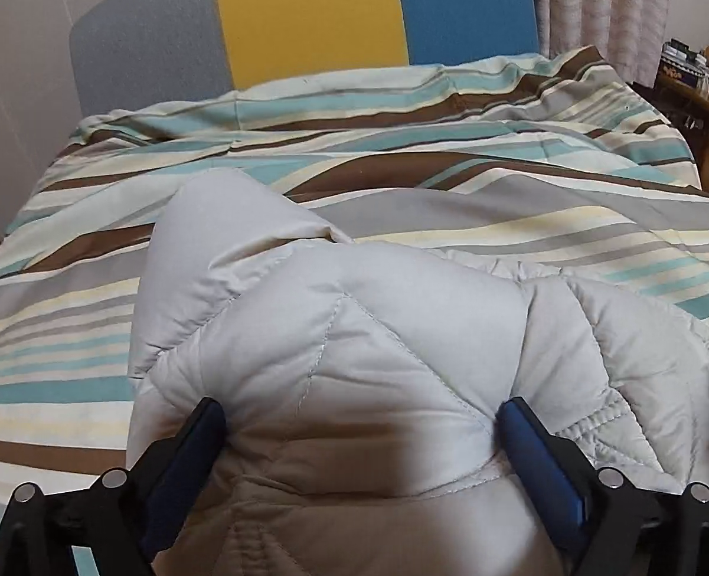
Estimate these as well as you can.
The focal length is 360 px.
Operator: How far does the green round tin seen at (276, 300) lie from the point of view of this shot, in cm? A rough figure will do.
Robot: No green round tin in view, so I can't say.
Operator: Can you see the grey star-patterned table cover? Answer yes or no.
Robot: no
